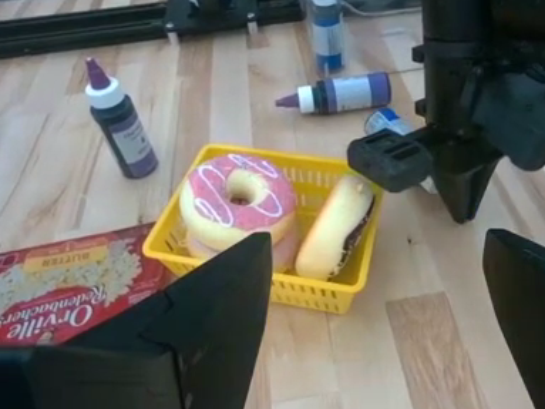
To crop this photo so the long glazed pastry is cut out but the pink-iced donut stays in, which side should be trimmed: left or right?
right
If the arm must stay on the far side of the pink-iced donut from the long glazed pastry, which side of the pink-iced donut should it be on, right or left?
left
